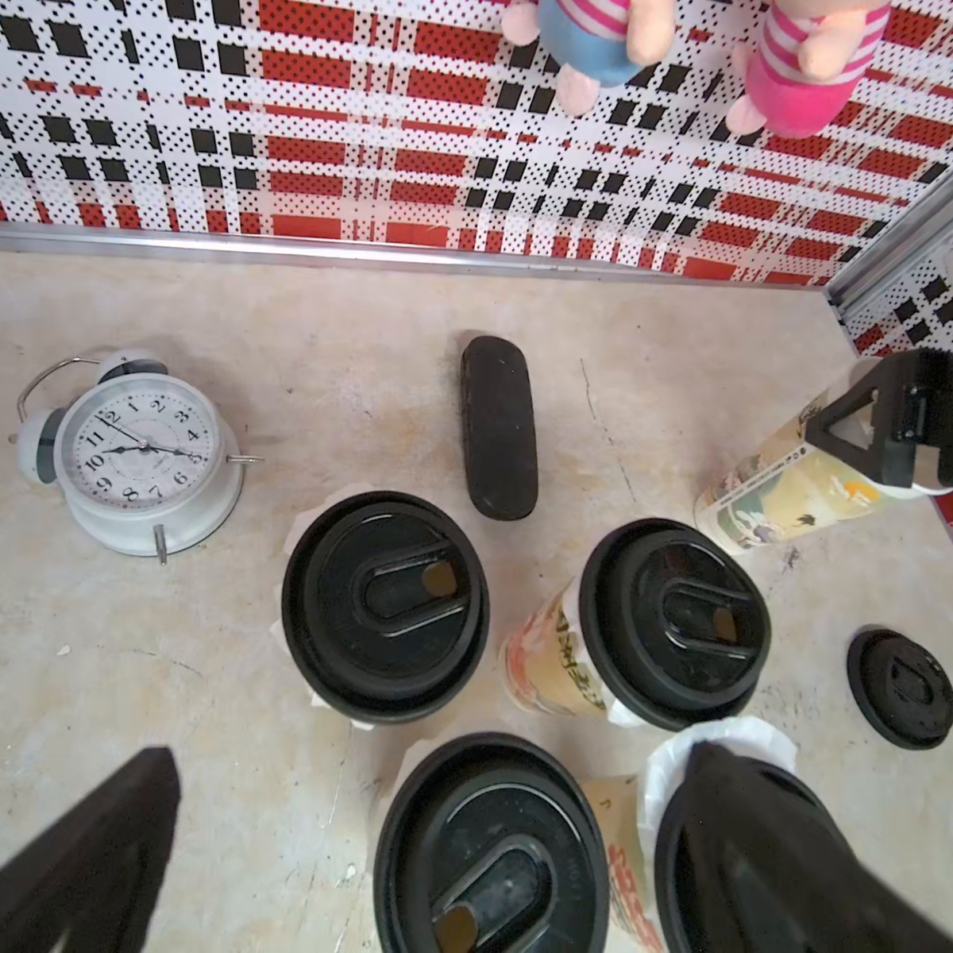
Query: Which way, and how far, should the hand shift sideways to be centered on the white alarm clock seen at (146, 459)? No need to be exact.
Result: Left: 19 cm
Query: What's the forward offset of the white alarm clock seen at (146, 459) from the fingertips along the tool axis? No need to be exact.
Result: 26 cm
